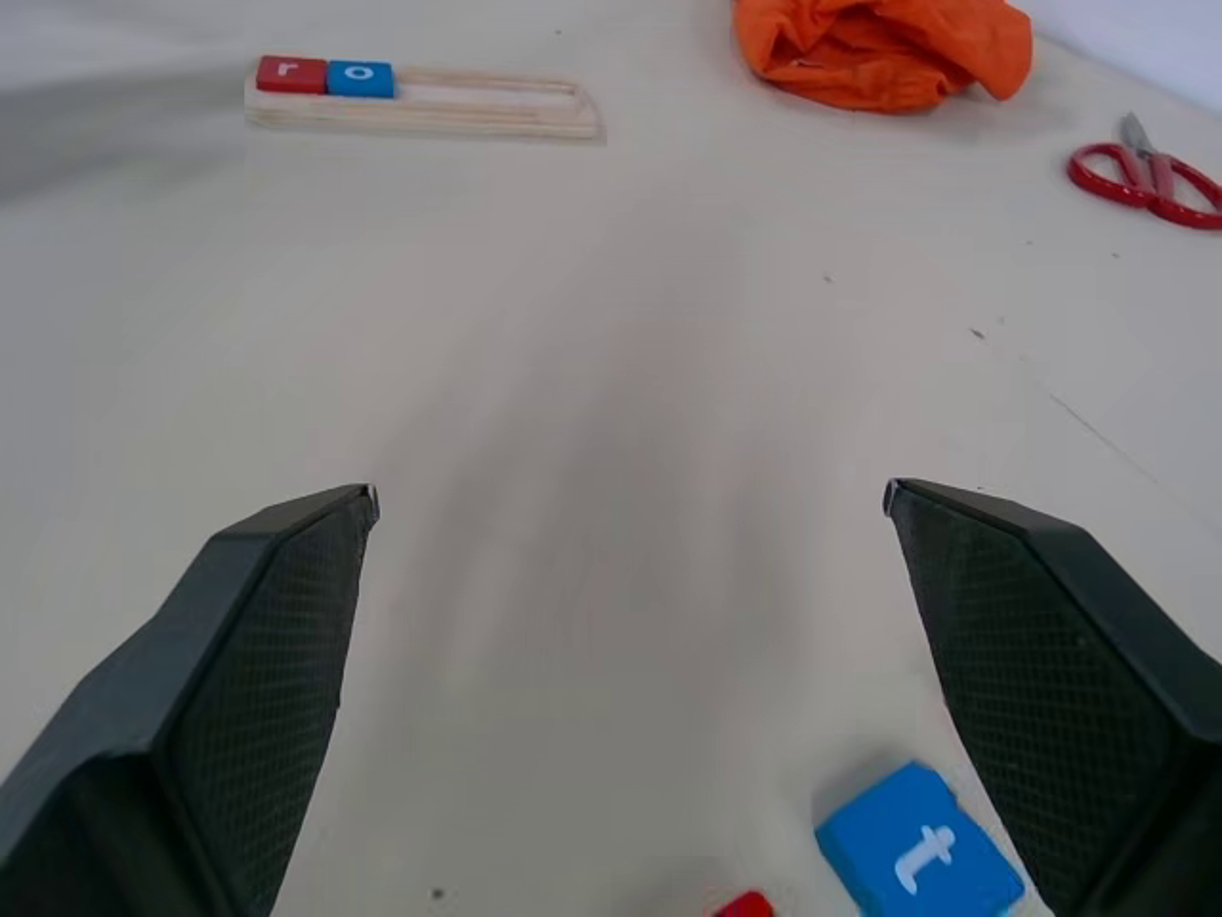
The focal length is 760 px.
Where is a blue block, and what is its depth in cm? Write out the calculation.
Pixel: (350, 77)
Opposite edges: (327, 77), (395, 80)
Apparent size = sqrt((395 - 327)^2 + (80 - 77)^2) = 68 px
Real size: about 3.4 cm
Distance = focal length * real size / apparent size = 760 * 3.4 / 68 = 38.0 cm
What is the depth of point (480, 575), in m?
0.199
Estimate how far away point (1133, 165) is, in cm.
45.0
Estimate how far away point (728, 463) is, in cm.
23.8
